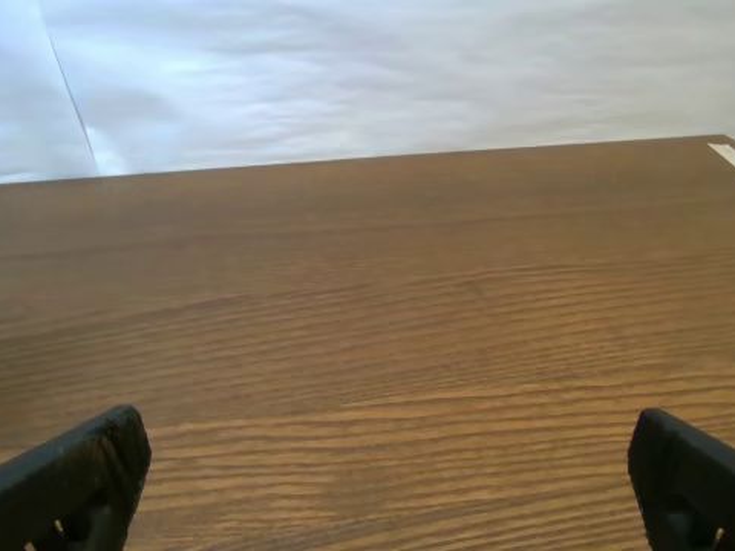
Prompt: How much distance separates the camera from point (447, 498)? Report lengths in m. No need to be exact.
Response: About 0.26 meters

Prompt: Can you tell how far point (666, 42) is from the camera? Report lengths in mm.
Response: About 581 millimeters

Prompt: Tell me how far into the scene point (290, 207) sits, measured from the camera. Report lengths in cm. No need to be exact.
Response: About 52 centimeters

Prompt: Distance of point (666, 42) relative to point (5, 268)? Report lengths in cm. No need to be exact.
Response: About 74 centimeters

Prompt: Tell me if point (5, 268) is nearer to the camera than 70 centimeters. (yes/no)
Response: Yes

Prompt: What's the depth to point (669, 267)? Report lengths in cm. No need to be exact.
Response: About 42 centimeters

